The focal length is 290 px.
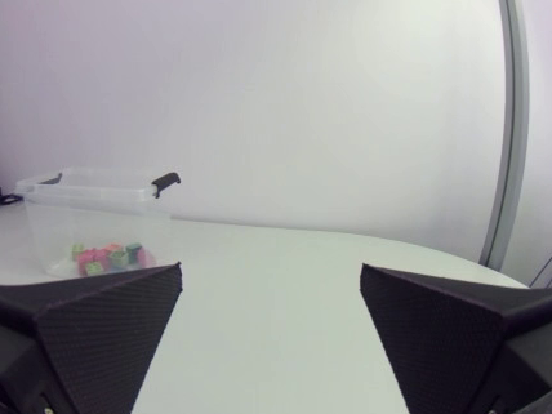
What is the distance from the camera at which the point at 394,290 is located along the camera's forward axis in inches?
3.19

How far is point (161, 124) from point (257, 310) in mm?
574

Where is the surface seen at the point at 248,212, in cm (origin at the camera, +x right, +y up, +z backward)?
(-7.7, -1.5, -81.6)

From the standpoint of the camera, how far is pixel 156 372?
0.28 m

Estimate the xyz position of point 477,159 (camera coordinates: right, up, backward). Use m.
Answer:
(0.632, 0.144, -0.753)

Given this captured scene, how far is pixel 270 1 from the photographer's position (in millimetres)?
641

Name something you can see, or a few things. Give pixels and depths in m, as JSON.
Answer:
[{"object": "container", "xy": [96, 221], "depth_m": 0.390}]

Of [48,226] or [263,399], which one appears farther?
[48,226]

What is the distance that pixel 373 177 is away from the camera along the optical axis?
780 millimetres

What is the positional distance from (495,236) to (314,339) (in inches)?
21.87

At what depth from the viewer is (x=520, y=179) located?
0.53 metres

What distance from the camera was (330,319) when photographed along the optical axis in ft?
1.37

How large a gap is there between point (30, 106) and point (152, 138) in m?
0.55

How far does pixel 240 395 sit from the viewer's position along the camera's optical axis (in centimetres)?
26.8

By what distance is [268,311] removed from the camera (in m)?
0.43

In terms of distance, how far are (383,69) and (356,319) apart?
0.63m

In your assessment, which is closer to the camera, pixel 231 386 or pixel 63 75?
pixel 231 386
